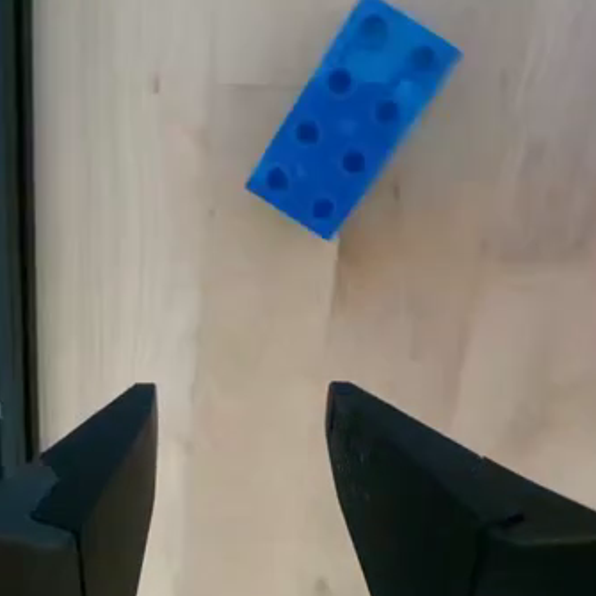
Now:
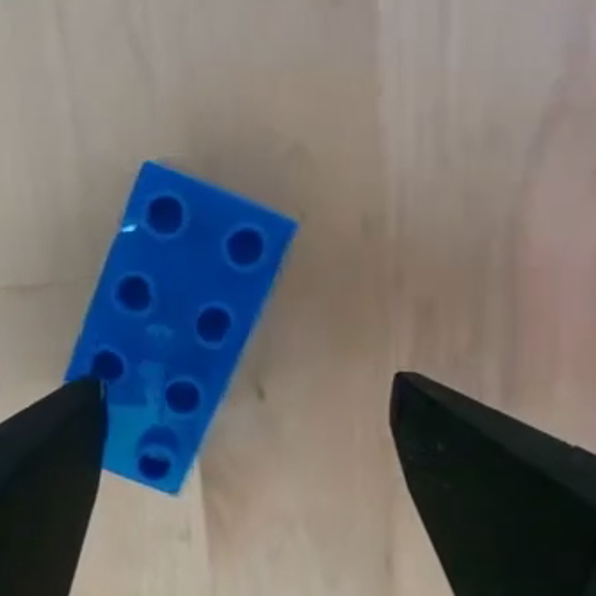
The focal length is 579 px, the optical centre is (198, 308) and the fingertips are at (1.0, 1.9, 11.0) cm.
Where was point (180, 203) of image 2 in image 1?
[385, 21]
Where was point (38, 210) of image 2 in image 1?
[273, 29]
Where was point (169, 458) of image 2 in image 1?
[334, 204]
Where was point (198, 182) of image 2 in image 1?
[399, 10]
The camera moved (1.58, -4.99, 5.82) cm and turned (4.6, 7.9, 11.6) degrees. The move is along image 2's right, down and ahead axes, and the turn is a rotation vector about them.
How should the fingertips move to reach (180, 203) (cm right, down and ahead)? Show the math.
Match in image 1: (385, 21)
Lens distortion: small
With the camera's turn undone = (385, 21) rotated by (-4.6, -7.9, -11.6) degrees = (243, 62)
Shift in y = 62 - 203 = -141 px
Pixels from centre = 62 - 308 = -246 px
Depth = (focal length * move down - pixels from centre * move ahead) / shift = (579 * (-4.99) - (-246) * 5.82) / (-141) = (-2889.21 - (-1431.72)) / (-141) = -1457.49 / (-141) = 10.3 cm
Right of the camera = (x - centre x) * depth / focal length = (180 - 198) * 10.3 / 579 = -0.3 cm
Down from the camera = (y - centre y) * depth / focal length = (203 - 308) * 10.3 / 579 = -1.9 cm
From the fingertips = (right, down, depth) - fingertips = (-0.3, -1.9, 10.3) - (1.0, 1.9, 11.0) = (-1.3, -3.8, -0.7) cm
Between the fingers? no
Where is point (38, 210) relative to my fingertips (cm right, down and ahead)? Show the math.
Match in image 1: (273, 29)
Lens distortion: small
With the camera's turn undone = (273, 29) rotated by (-4.6, -7.9, -11.6) degrees = (141, 83)
Shift in y = 83 - 210 = -127 px
Pixels from centre = 83 - 308 = -225 px
Depth = (focal length * move down - pixels from centre * move ahead) / shift = (579 * (-4.99) - (-225) * 5.82) / (-127) = (-2889.21 - (-1309.5)) / (-127) = -1579.71 / (-127) = 12.4 cm
Right of the camera = (x - centre x) * depth / focal length = (38 - 198) * 12.4 / 579 = -3.4 cm
Down from the camera = (y - centre y) * depth / focal length = (210 - 308) * 12.4 / 579 = -2.1 cm
From the fingertips = (right, down, depth) - fingertips = (-3.4, -2.1, 12.4) - (1.0, 1.9, 11.0) = (-4.4, -4.0, 1.4) cm
Between the fingers? no
